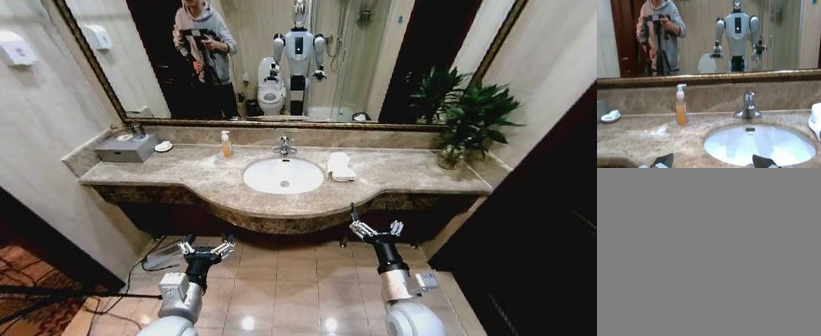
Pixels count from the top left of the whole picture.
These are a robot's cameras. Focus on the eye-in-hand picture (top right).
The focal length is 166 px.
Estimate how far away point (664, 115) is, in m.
0.858
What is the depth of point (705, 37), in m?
2.778
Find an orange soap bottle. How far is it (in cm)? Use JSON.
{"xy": [681, 106], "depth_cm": 75.3}
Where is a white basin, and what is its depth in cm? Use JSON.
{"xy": [759, 146], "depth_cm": 70.3}
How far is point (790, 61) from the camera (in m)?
2.273
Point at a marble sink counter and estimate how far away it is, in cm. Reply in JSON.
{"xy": [615, 142], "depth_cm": 65.3}
